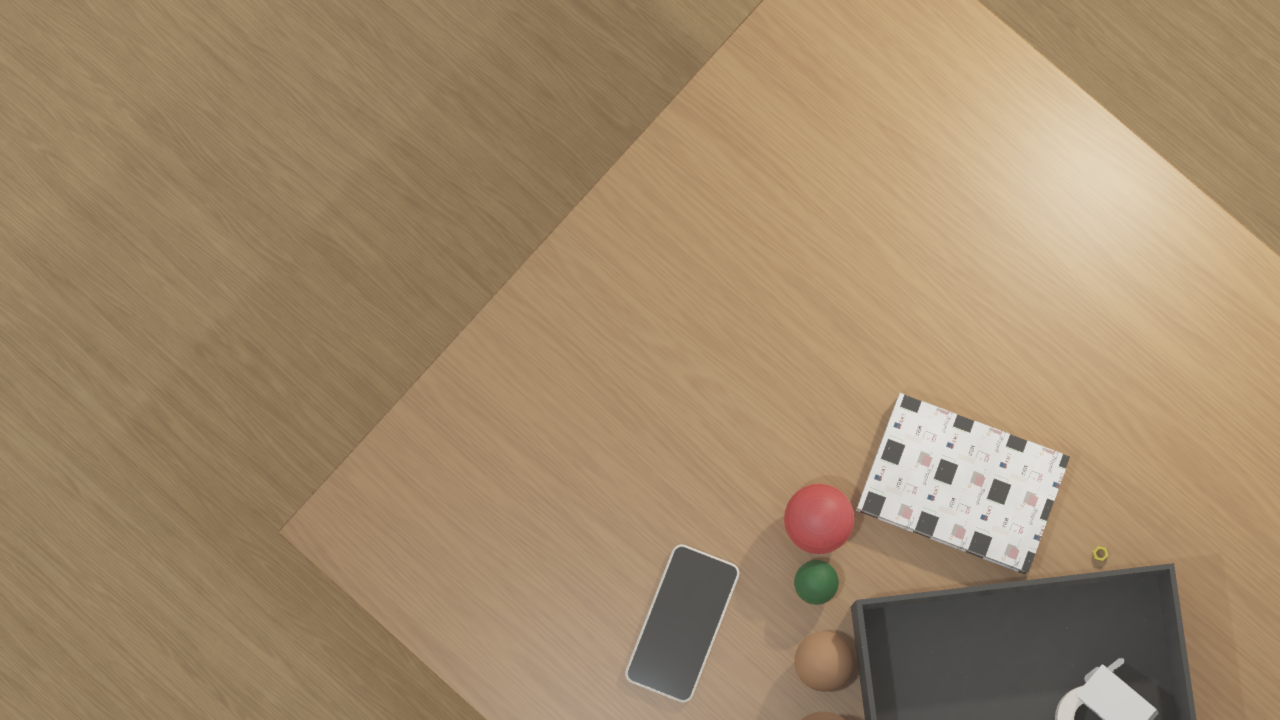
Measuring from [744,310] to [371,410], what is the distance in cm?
78.3

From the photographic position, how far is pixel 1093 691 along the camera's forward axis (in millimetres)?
2887

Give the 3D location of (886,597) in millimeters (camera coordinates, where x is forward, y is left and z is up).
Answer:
(2875, -230, -222)

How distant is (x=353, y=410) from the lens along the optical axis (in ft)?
11.962

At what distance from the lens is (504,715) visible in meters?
2.931

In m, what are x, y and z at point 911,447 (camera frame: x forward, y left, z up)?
(2.948, -0.260, -0.084)

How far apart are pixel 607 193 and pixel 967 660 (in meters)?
0.571

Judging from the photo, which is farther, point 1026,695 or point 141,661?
point 141,661

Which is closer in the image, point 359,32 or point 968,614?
point 968,614

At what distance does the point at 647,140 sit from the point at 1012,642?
603 millimetres

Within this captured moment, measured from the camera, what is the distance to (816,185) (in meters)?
3.013

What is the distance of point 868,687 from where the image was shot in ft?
9.388

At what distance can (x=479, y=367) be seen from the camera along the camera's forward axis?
117.49 inches

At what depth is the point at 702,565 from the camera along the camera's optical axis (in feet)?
9.665

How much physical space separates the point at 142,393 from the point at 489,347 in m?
0.798

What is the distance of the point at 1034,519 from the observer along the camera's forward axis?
2.938 metres

